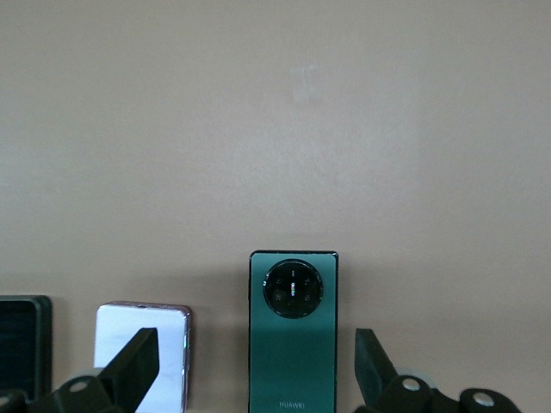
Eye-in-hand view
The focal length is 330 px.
(1) Which side of centre, right or left, is the only one the pale lilac-white phone at [119, 318] is present in?
Solution: left
(2) Which way should the wrist shift in the image, right or left, to go from hovering above the pale lilac-white phone at [119, 318] to hovering above the dark green phone at [291, 283]?
Solution: right
(3) Turn this picture through a full turn: is the small black phone at [26, 314] then on the right or left of it?
Solution: left
(4) Tap the dark green phone at [291, 283] on its side nearest the small black phone at [26, 314]. Does it scoot left or right as the camera sees it?
Solution: right
